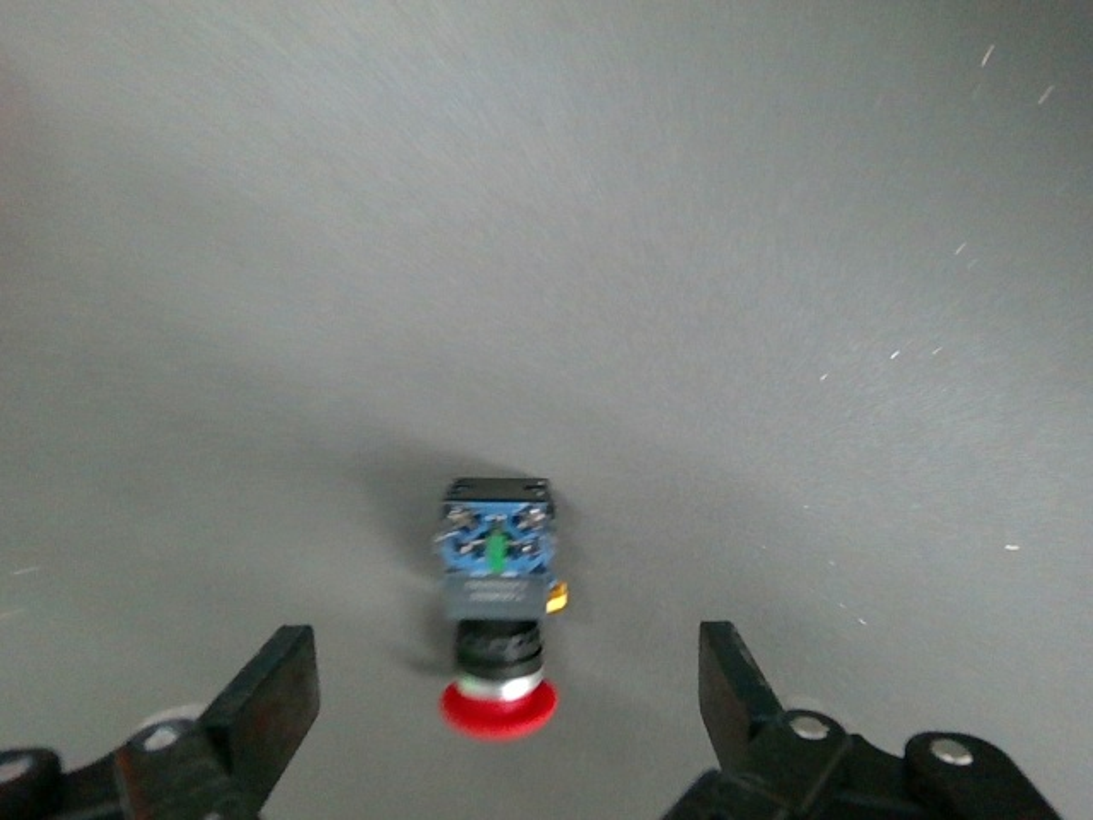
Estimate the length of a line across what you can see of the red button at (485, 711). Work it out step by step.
Real size ≈ 3.8 cm
Edge pixels: (441, 712), (555, 710)
Apparent size = √((555 - 441)² + (712 - 710)²) = 114 px
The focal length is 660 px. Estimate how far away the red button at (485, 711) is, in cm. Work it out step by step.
Distance from the camera = focal length · real size / apparent size = 660 · 3.8 / 114 = 22.0 cm
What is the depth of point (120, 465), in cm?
22.6
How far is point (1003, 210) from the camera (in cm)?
21.5
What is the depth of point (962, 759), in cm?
9.4
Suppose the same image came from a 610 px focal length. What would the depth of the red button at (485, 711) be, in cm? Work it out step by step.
Distance from the camera = focal length · real size / apparent size = 610 · 3.8 / 114 = 20.3 cm
